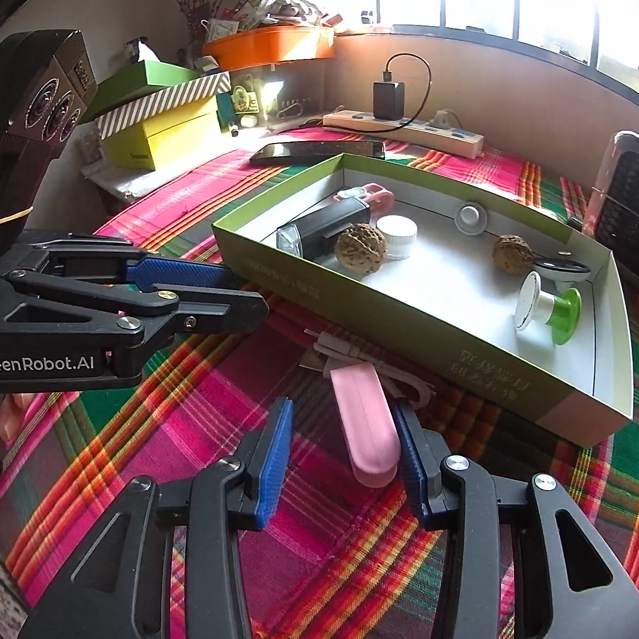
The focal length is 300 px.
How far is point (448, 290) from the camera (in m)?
0.174
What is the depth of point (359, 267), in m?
0.168
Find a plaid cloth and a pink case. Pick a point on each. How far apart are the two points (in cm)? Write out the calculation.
Plaid cloth: pixel (155, 433), depth ≈ 12.2 cm
Pink case: pixel (366, 423), depth ≈ 10.4 cm
Gap in the image plane ≈ 10.1 cm
Depth gap = 12.2 - 10.4 = 1.8 cm
Total distance = sqrt(gap in the image plane^2 + depth gap^2) = sqrt(10.1^2 + 1.8^2) = 10.3 cm
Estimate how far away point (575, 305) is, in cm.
12.4
